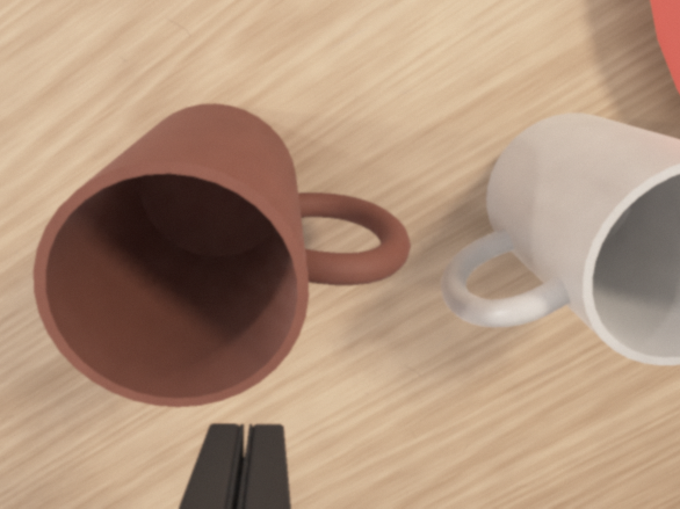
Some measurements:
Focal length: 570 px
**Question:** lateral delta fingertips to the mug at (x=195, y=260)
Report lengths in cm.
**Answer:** Approximately 3.4 centimetres to the left.

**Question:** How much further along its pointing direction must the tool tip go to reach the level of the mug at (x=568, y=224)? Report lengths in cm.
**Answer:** Around 7.3 centimetres forward.

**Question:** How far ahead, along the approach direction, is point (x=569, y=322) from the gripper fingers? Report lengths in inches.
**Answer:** That'd be 5.9 inches.

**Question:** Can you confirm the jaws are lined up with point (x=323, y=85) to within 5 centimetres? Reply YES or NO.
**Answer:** NO

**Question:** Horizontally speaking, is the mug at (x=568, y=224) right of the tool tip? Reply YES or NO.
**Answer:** YES

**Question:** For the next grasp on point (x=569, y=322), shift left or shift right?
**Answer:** Right.

